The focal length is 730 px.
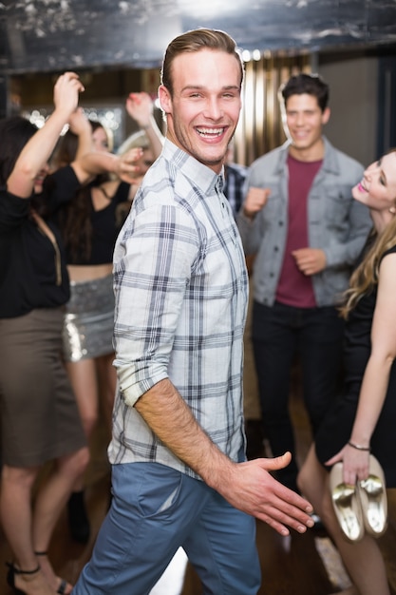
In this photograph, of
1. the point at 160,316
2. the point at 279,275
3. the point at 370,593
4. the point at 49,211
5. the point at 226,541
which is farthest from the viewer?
the point at 279,275

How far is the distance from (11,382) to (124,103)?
505 cm

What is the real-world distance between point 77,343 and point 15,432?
62 cm

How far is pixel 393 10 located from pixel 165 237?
6.61 ft

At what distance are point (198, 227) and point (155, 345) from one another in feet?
0.77

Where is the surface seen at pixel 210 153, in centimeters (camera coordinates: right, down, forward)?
(2, -28, 143)

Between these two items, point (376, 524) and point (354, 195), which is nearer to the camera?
point (376, 524)

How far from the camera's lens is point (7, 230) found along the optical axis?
2098 mm

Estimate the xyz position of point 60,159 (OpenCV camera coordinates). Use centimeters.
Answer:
(-57, -57, 302)

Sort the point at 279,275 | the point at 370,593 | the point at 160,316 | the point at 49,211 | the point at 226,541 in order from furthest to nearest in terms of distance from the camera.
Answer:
1. the point at 279,275
2. the point at 49,211
3. the point at 370,593
4. the point at 226,541
5. the point at 160,316

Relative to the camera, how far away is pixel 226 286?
55.3 inches

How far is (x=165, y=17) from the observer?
9.98 feet

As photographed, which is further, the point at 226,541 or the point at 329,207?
the point at 329,207

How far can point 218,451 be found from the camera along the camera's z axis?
1.34 meters

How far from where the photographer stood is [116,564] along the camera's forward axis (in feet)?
4.73

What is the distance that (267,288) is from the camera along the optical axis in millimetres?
2918

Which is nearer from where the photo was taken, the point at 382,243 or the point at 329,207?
the point at 382,243

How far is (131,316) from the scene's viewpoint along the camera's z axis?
1.30 meters

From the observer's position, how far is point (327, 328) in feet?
9.36

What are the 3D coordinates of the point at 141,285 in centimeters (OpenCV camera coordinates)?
(-10, -2, 129)

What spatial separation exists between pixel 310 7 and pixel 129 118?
396 cm

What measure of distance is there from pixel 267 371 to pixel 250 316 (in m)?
1.48

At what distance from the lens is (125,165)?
2410 millimetres
